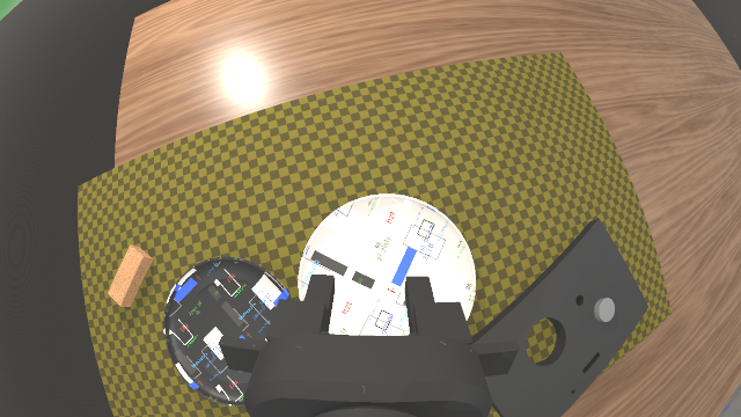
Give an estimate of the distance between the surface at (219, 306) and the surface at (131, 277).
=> approx. 10 centimetres
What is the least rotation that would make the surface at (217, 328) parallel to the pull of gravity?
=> approx. 90 deg
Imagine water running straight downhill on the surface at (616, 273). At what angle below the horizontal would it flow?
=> approx. 0 deg
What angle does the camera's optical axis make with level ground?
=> approx. 74 deg
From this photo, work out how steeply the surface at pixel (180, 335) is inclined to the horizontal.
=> approx. 22 deg
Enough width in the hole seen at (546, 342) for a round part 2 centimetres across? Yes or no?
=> yes
